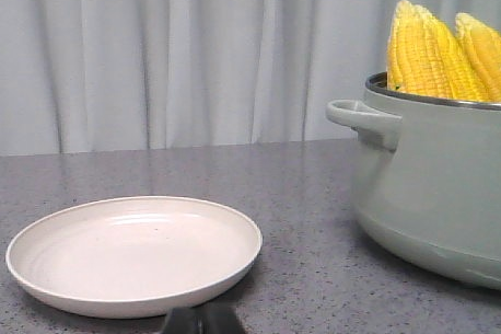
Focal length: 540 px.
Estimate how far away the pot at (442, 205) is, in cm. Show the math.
True size ≈ 12.1 cm
Endpoints: (430, 269), (462, 101)
Apparent size = √((462 − 430)² + (269 − 101)²) = 171 px
Depth = focal length × true size ÷ apparent size = 540 × 12.1 ÷ 171 = 38.2 cm
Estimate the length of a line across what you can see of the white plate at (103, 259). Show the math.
True size ≈ 18.6 cm
Endpoints: (8, 266), (259, 248)
Apparent size = √((259 − 8)² + (266 − 248)²) = 252 px
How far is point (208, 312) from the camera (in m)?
0.115
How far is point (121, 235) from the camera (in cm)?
48.5
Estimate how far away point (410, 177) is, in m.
0.386
